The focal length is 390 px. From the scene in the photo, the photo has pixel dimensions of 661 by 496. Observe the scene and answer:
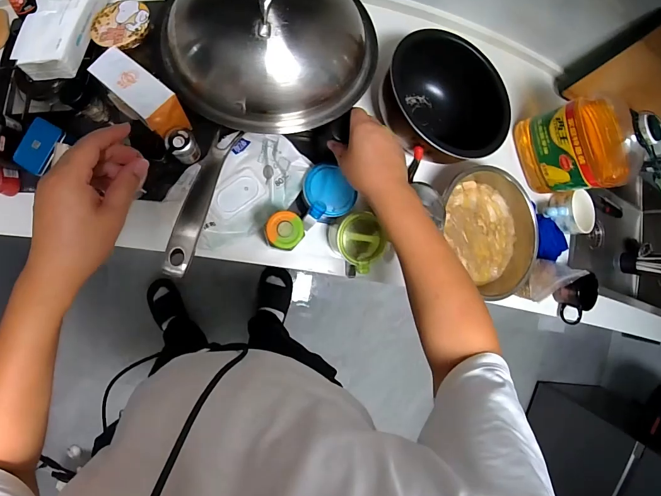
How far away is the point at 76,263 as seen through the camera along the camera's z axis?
265 mm

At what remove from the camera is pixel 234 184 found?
2.076ft

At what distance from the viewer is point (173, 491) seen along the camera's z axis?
0.213m

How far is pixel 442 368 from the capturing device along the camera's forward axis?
1.412ft

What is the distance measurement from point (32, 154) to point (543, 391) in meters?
2.160

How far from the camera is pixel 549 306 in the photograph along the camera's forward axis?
0.800 metres

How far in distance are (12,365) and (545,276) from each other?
2.731ft

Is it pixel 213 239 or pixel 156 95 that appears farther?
pixel 213 239

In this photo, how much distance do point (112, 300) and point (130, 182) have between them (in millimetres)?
1338

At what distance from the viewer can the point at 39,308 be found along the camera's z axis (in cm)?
24.9

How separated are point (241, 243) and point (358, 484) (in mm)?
480

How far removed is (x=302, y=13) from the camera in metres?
0.451

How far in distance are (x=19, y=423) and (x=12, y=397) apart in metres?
0.028

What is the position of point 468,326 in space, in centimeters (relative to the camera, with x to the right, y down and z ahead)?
(15.9, 8.0, 40.9)

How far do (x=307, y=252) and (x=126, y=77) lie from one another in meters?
0.414

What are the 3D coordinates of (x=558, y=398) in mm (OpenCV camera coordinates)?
(1324, 715, 1751)

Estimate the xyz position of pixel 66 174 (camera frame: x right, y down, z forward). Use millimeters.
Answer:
(-204, -67, 254)

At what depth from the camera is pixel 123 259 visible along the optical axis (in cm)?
138.5

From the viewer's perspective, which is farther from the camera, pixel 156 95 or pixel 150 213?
pixel 150 213

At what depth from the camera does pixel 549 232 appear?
0.761 m
